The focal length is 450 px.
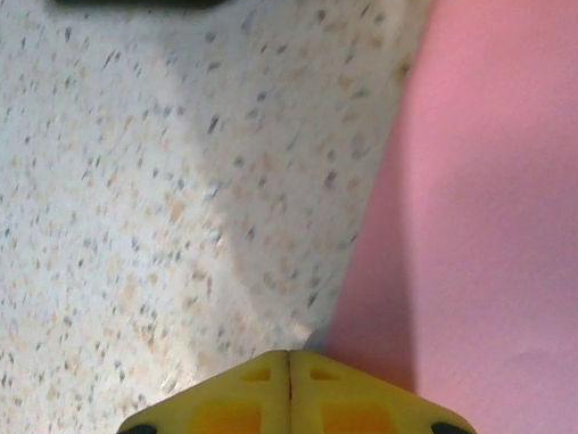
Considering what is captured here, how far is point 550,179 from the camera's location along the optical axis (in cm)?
6.3

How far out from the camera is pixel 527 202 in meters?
0.065

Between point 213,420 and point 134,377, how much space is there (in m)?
0.060

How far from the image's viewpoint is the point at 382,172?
82 mm

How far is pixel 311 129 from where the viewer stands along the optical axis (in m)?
0.095

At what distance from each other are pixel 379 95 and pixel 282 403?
59 millimetres

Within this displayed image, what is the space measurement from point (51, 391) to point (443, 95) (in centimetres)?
14.8

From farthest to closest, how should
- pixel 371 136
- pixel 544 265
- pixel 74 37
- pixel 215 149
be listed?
pixel 74 37 → pixel 215 149 → pixel 371 136 → pixel 544 265

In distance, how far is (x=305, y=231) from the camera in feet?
0.313

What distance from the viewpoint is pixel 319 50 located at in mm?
94

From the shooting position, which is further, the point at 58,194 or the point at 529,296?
the point at 58,194

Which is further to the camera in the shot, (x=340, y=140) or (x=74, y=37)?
(x=74, y=37)

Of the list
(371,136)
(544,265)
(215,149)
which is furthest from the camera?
(215,149)

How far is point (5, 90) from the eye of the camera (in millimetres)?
164

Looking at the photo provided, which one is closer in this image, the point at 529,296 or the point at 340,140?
the point at 529,296

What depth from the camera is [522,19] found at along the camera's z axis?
0.220 ft

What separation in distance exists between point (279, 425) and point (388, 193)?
4.2 cm

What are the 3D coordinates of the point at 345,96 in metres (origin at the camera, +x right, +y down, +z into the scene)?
(0.011, -0.025, 0.091)

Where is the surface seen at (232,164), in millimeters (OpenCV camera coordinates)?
(-13, -12, 106)

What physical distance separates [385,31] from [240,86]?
36 mm

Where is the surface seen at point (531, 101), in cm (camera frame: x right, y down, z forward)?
(3.6, -1.7, 6.5)

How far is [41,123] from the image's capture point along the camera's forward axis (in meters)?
0.150

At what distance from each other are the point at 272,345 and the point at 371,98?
5.7 cm
